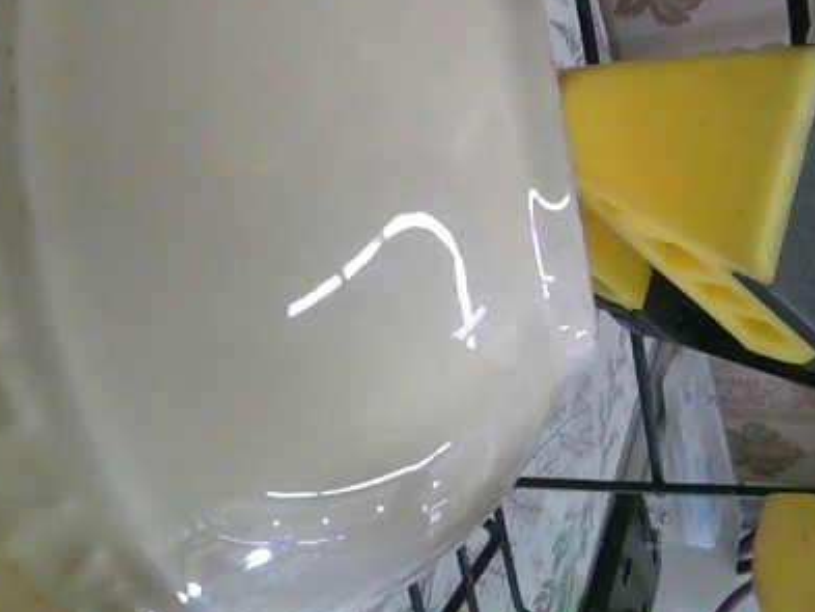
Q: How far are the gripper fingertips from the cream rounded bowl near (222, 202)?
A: about 1.9 inches
